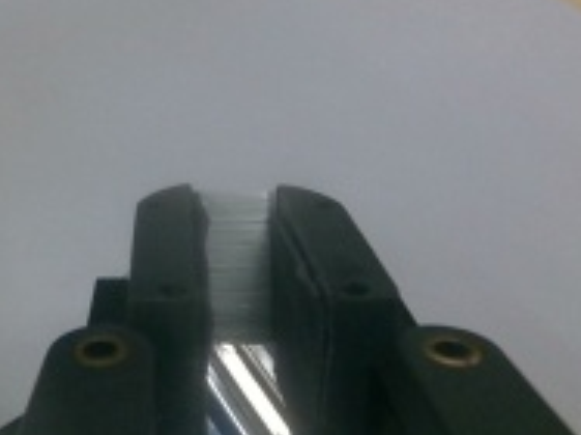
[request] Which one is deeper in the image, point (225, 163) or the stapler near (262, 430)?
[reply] point (225, 163)
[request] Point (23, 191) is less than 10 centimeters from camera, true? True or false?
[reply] False
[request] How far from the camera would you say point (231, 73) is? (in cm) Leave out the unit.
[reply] 27.1
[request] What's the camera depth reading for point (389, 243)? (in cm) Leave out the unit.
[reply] 22.8
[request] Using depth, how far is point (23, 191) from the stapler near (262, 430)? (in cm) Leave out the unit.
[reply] 12.8
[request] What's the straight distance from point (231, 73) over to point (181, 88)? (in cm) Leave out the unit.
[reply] 2.1
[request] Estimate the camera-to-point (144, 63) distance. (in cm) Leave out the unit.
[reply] 27.3
